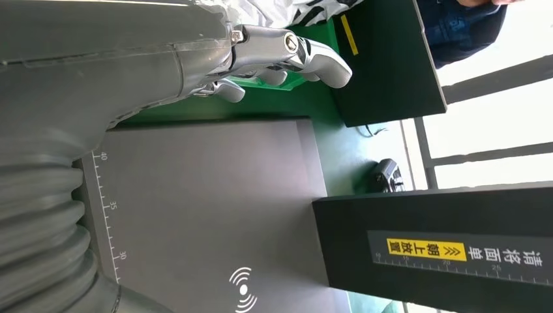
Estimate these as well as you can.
The spot at (112, 268) closer than 6 inches to the lens? (yes/no)
Answer:
No
What's the length of the vector from the spot at (112, 268) to the spot at (91, 216)? Answer in a sentence.
Answer:
My estimate is 2.0 inches.
Work out how far the spot at (91, 216) is from the camera's viewpoint. Tell me briefly.
Answer:
9.7 inches.
Is the spot at (87, 180) less than 4.8 inches from the camera? (yes/no)
Answer:
No
